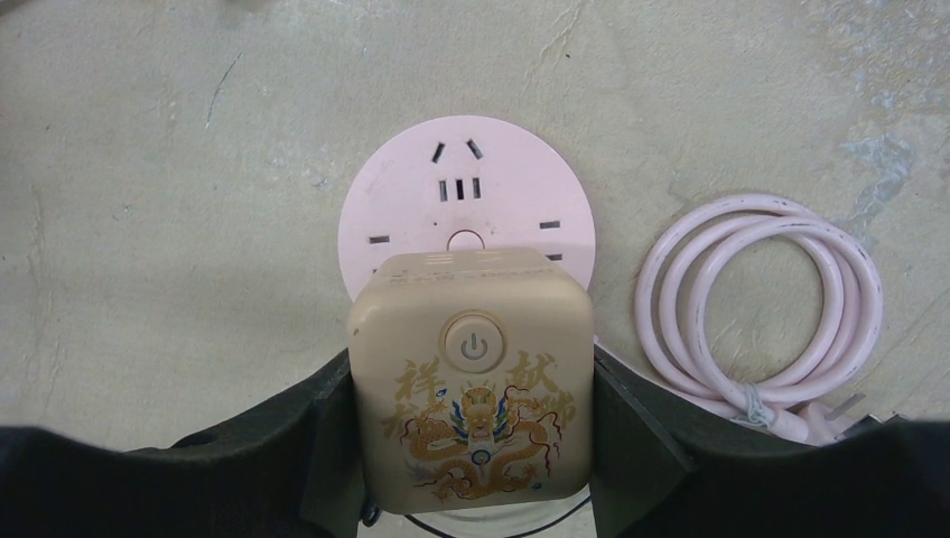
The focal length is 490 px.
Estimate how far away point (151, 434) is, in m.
0.236
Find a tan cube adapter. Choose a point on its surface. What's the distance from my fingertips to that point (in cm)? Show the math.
Where the fingertips would meet: at (477, 362), depth: about 14.8 cm
Tan cube adapter: at (473, 319), depth: about 10.7 cm
Ahead = object depth - fingertip depth = 10.7 - 14.8 = -4.1 cm
Right of the fingertips: about 0.0 cm
Down from the fingertips: about -1.6 cm
Total distance = sqrt(ahead^2 + right^2 + down^2) = sqrt((-4.1)^2 + 0.0^2 + (-1.6)^2) = 4.4 cm
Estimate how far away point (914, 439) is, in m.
0.038
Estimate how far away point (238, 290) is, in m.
0.224
